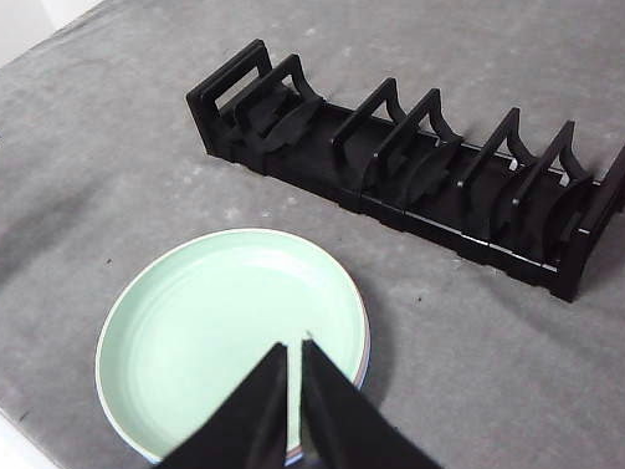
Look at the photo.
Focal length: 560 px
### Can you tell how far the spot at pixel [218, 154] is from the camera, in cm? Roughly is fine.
Roughly 62 centimetres

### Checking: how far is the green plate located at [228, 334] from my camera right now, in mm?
Roughly 455 millimetres

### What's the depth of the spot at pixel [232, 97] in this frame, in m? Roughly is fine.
Roughly 0.59 metres

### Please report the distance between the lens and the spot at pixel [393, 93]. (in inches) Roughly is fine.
Roughly 21 inches

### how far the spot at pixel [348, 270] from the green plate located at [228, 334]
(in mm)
Roughly 117 millimetres

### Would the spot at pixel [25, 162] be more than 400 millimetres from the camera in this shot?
Yes

